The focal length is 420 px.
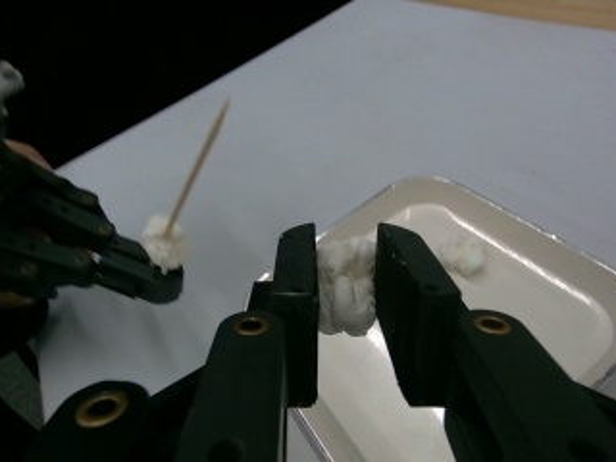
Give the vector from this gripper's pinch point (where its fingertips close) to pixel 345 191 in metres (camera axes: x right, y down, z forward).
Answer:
(0.018, -0.035, 0.193)

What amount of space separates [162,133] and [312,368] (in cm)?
43.5

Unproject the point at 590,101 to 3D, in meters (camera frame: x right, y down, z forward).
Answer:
(0.200, -0.092, 0.293)

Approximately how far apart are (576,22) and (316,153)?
0.269 meters

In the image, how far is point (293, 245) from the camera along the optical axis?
0.315 feet

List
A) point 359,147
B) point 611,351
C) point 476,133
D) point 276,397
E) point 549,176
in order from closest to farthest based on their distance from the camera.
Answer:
point 276,397 < point 611,351 < point 549,176 < point 476,133 < point 359,147

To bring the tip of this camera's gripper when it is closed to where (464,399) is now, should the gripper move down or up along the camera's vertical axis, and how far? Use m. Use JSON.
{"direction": "down", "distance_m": 0.021}

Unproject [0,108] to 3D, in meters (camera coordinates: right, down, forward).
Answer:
(-0.141, -0.056, 0.192)

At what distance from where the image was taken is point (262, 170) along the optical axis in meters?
0.356

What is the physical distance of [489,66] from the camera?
360 mm

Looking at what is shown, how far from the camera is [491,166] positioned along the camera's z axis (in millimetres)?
278

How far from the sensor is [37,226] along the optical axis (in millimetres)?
228

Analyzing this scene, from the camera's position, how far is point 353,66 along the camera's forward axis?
437 millimetres

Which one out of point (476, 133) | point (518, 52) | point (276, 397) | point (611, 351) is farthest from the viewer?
point (518, 52)

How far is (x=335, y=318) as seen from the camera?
3.66 inches

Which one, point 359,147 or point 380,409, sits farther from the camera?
point 359,147

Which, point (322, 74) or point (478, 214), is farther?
point (322, 74)

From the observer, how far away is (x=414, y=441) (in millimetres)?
178

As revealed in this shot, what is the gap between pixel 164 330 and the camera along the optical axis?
0.267 metres

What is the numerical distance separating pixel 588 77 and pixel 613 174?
0.109 m

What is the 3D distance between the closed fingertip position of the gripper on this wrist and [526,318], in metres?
0.134

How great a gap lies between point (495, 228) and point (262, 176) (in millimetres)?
190

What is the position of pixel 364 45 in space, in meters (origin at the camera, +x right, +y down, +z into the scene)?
(0.063, -0.206, 0.462)

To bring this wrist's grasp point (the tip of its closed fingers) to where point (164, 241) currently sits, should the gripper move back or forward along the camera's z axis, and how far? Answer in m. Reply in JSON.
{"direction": "forward", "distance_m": 0.087}

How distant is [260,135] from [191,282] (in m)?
0.168

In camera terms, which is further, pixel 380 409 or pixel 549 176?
pixel 549 176

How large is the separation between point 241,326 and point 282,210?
24.5 cm
